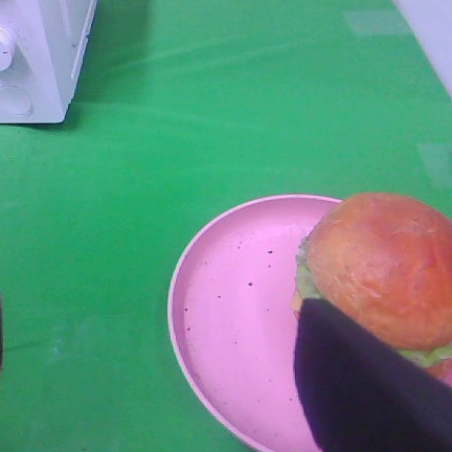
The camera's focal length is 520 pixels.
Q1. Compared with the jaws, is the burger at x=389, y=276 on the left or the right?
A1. right

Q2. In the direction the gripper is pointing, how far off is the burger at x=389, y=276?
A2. ~6.6 inches

